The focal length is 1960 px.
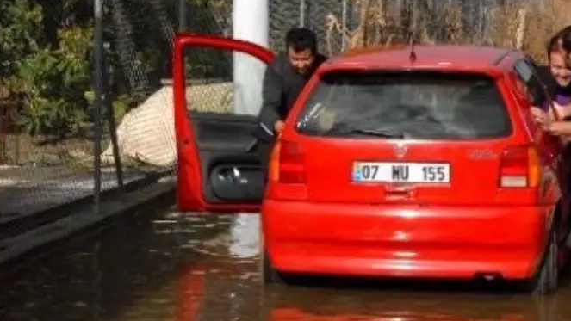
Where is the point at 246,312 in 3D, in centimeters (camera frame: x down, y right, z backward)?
(85, -22, -1098)

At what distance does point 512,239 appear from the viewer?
10.8m

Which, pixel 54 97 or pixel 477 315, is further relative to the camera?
pixel 54 97

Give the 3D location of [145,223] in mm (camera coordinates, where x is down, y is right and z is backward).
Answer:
(479, -1069, -15027)

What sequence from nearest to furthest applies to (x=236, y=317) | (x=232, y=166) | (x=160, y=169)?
1. (x=236, y=317)
2. (x=232, y=166)
3. (x=160, y=169)

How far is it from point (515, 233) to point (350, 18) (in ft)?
45.4

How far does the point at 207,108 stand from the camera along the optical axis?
19119 mm

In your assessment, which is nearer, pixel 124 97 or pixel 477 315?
pixel 477 315

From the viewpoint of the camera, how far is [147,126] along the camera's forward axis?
17934 mm

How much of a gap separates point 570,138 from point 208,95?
24.4 feet

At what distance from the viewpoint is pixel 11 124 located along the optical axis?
18.6 metres

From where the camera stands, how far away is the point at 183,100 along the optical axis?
497 inches

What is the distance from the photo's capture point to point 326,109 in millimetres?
11205

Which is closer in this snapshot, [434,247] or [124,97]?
[434,247]

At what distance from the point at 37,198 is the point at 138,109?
2.79m

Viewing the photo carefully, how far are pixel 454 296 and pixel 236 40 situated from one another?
2329mm

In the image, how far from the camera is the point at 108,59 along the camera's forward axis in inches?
702

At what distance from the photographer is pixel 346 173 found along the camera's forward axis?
433 inches

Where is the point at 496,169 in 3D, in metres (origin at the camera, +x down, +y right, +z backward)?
(0.05, 1.17, -10.86)

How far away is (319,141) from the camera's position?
36.3ft

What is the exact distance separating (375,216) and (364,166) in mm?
286

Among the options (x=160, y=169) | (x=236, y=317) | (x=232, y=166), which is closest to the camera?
(x=236, y=317)

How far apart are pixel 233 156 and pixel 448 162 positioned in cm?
223
